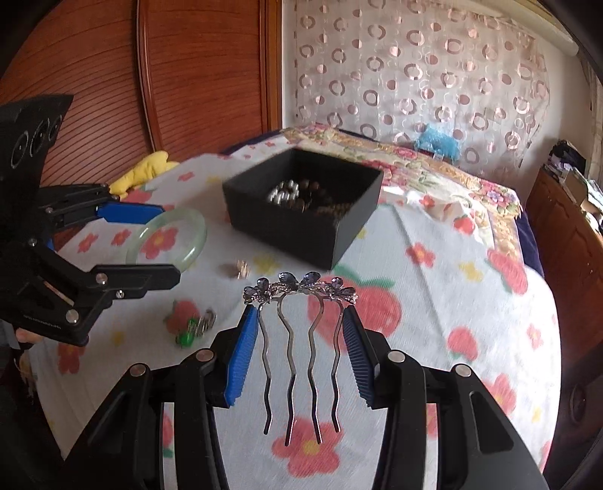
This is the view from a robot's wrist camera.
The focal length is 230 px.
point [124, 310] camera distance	17 centimetres
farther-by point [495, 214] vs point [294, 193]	51 centimetres
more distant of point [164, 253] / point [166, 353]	point [164, 253]
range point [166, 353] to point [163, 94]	94 centimetres
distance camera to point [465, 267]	21 centimetres
